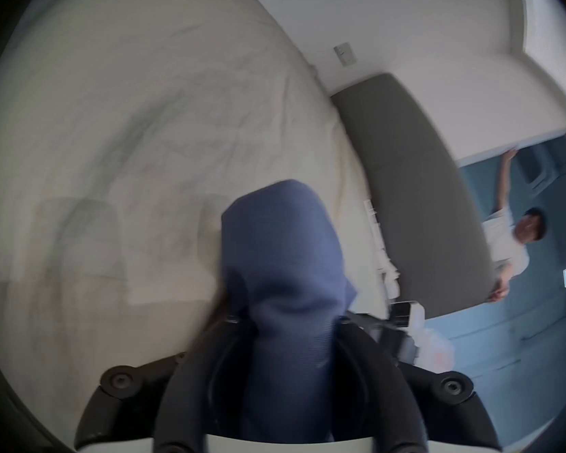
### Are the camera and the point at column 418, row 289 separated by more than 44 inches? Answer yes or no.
No.

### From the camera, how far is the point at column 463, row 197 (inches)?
23 inches.

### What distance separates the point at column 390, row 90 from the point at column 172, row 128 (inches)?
52 inches.

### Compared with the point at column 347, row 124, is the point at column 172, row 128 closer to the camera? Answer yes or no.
Yes.

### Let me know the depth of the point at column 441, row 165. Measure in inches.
26 inches.

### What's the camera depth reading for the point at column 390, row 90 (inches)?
35 inches.

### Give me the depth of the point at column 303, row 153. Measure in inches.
11 inches.

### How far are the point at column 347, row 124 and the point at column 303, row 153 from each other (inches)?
38 inches.

